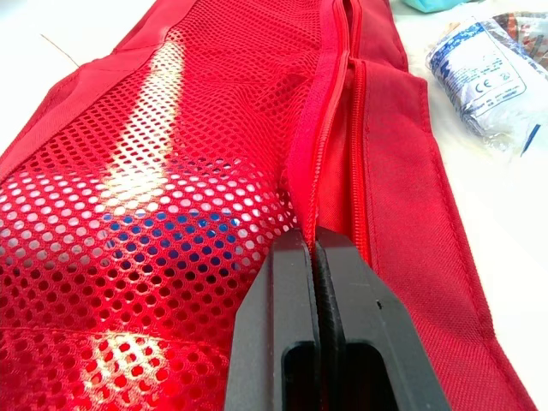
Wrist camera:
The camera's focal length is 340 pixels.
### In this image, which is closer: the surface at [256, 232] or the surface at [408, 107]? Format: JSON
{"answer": "surface at [256, 232]"}

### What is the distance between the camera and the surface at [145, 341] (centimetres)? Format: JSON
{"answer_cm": 8.4}

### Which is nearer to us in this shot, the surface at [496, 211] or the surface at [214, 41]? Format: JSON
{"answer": "surface at [496, 211]"}

